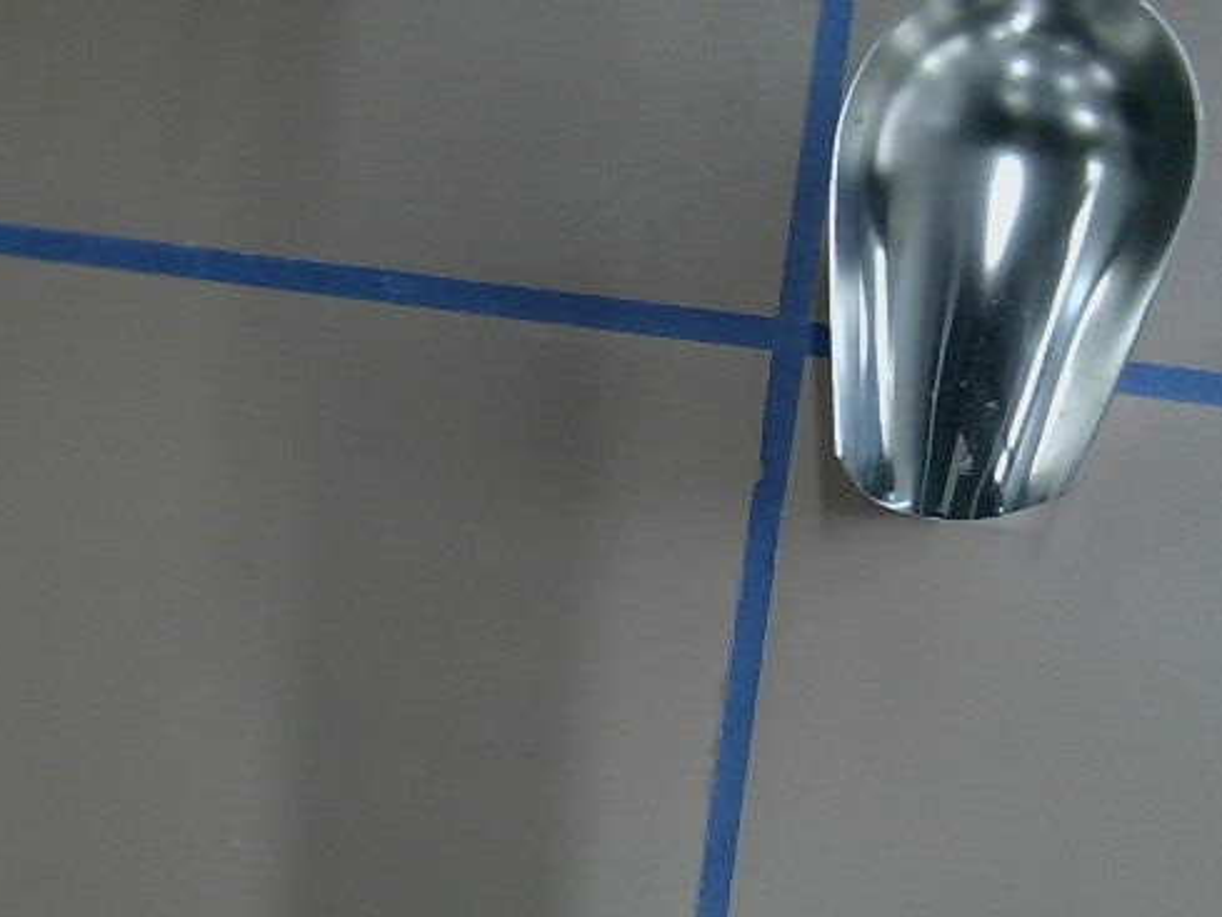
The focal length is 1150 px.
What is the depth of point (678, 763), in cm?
35.9
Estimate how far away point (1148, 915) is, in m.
0.356
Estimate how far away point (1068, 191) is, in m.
0.314
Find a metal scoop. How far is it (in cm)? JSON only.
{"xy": [1020, 136], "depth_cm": 31.4}
